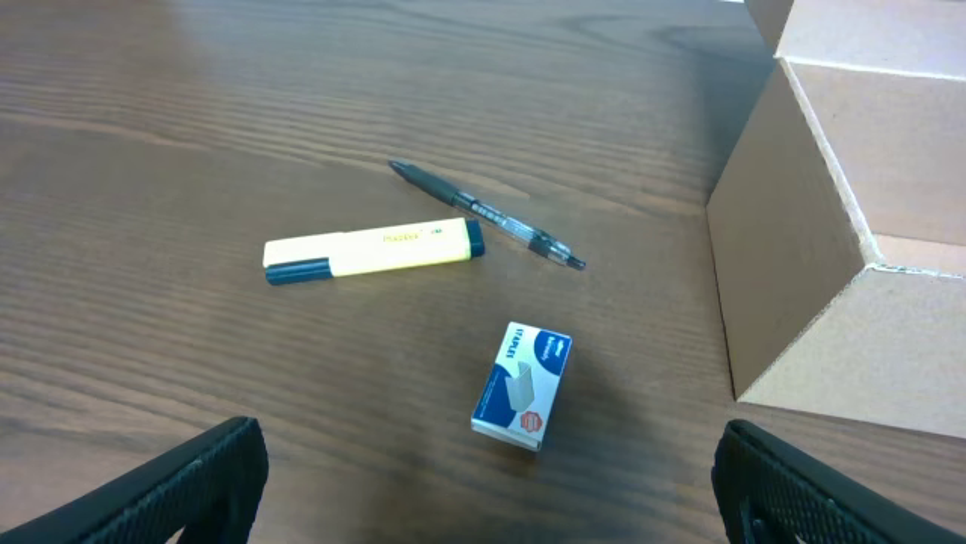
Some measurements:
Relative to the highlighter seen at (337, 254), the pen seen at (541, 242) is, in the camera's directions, 0.110 m right, 0.008 m up and 0.020 m forward.
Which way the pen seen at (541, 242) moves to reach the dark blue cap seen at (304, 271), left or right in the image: left.
